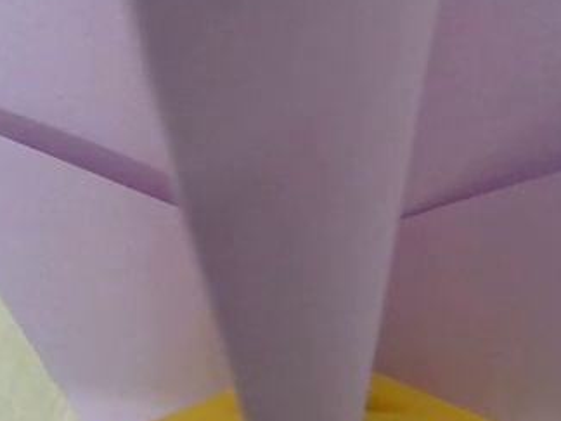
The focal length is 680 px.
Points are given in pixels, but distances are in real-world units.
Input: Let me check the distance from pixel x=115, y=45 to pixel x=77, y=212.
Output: 2.6 cm
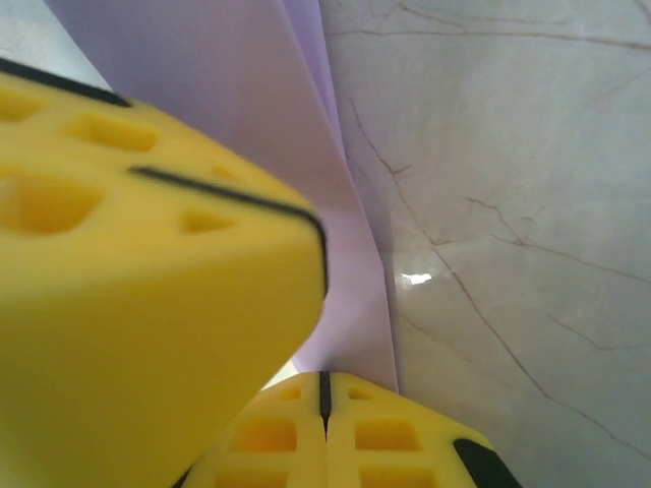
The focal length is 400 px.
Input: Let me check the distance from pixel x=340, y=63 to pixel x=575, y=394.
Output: 6.9 cm
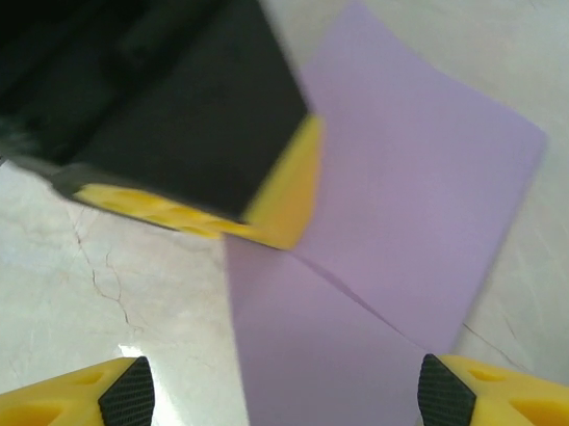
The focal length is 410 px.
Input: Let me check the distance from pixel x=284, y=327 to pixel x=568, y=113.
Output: 14.5 cm
